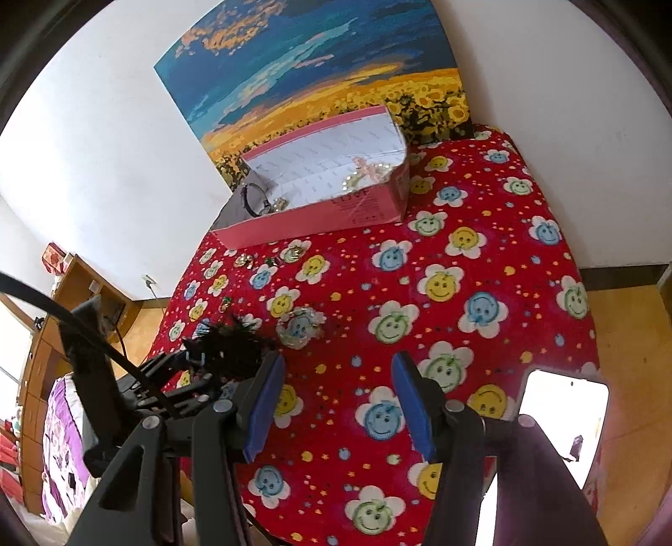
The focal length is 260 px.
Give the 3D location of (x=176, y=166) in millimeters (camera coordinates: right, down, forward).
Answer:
(-428, -333, 527)

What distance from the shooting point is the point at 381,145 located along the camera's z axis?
337mm

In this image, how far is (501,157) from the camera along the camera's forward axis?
25.5 centimetres

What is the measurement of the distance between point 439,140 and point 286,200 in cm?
26.3

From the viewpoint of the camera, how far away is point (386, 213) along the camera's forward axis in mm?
257

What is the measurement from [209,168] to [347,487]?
0.665m

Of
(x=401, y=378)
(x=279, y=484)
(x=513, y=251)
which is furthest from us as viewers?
(x=513, y=251)

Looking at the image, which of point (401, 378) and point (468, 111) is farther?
point (468, 111)

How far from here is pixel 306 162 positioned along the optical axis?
39.6cm

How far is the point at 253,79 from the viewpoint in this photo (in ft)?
0.983

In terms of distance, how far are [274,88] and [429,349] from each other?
0.429 m

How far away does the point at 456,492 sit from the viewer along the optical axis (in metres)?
0.040

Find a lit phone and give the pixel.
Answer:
(563, 416)

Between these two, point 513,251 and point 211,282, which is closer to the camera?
point 513,251

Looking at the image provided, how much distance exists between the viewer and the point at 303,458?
6.48 inches

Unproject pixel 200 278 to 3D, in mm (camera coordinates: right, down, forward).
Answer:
(-223, -21, 379)

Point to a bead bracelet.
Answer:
(300,328)

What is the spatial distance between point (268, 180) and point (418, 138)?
0.919ft

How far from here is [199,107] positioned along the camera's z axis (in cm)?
34.6
